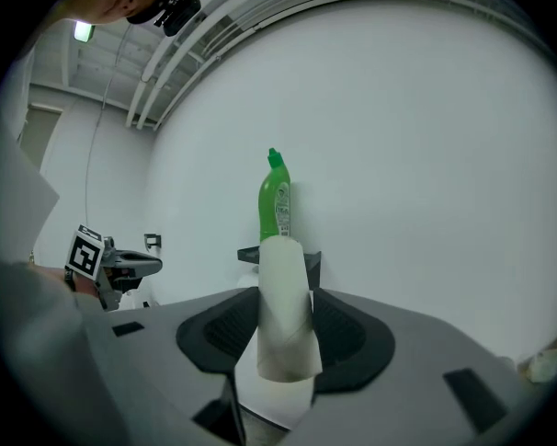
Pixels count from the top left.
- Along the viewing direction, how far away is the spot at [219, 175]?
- 49.7 cm
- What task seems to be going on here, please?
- A gripper seems to be picking up or placing a white cylindrical object.
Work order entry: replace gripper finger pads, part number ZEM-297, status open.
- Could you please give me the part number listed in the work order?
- ZEM-297
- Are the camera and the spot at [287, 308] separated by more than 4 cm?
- yes
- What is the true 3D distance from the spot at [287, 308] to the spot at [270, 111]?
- 51.8 cm
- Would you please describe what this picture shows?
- A wide-angle view shows a gripper with dark fingers around a white cylindrical object, with a green bottle behind it against a plain white wall and another device with a square black-and-white marker at the left.
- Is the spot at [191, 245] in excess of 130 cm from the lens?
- no
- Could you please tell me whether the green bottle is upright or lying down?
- The green bottle is upright.
